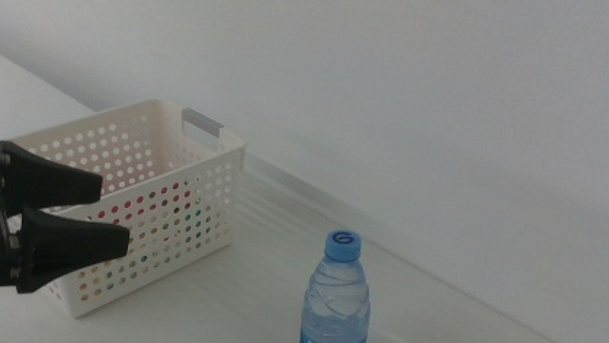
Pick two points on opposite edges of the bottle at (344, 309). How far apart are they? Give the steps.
Actual size ≈ 5.9 cm
Edges: (304, 304), (369, 313)
Size in pixels = √((369 − 304)² + (313 − 304)²) = 66 px
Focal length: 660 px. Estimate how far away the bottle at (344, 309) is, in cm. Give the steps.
Depth = focal length × actual size / size in pixels = 660 × 5.9 / 66 = 59.0 cm
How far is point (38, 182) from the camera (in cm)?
46.3
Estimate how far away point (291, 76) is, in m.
0.840
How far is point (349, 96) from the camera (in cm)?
78.4
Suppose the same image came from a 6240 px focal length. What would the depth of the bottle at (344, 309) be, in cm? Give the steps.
Depth = focal length × actual size / size in pixels = 6240 × 5.9 / 66 = 557.8 cm
